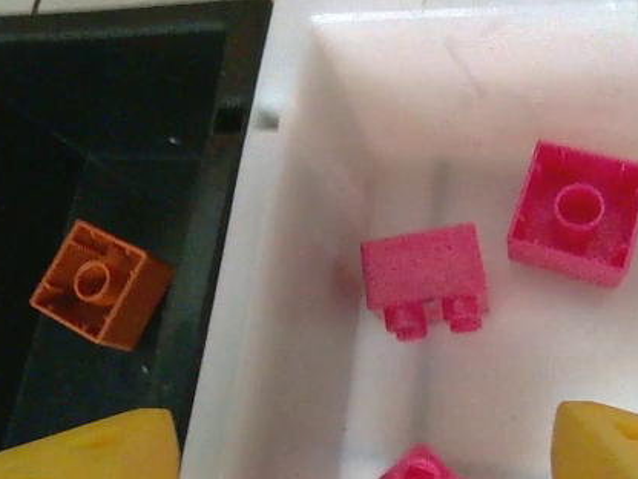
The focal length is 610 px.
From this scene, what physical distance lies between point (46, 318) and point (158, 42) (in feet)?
0.396

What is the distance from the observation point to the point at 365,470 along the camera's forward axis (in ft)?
0.591

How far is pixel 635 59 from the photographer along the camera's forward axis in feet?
0.429

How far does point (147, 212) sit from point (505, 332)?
0.442ft

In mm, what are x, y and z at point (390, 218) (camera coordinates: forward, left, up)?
(198, -23, 7)

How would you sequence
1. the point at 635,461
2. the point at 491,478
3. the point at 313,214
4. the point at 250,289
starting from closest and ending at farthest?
1. the point at 635,461
2. the point at 250,289
3. the point at 313,214
4. the point at 491,478

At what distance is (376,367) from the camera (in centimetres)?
18.7

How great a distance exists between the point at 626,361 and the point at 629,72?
0.265 ft

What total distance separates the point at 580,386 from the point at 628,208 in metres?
0.052

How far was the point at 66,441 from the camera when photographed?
0.265 feet

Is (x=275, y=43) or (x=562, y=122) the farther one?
(x=562, y=122)

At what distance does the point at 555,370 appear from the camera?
0.564 ft

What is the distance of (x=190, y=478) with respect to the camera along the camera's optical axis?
0.380ft

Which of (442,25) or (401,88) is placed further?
(401,88)

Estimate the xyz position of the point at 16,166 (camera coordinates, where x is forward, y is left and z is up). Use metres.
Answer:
(0.212, 0.105, 0.025)

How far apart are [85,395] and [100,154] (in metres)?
0.089

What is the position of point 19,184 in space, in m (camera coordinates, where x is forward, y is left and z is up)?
(0.215, 0.104, 0.019)

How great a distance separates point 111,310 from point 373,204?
0.093 meters

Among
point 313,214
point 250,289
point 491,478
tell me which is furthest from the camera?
point 491,478

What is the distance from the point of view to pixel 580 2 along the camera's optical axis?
0.121m

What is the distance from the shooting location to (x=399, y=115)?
0.171 meters

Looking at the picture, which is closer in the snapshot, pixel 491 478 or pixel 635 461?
pixel 635 461

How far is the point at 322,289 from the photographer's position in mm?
159
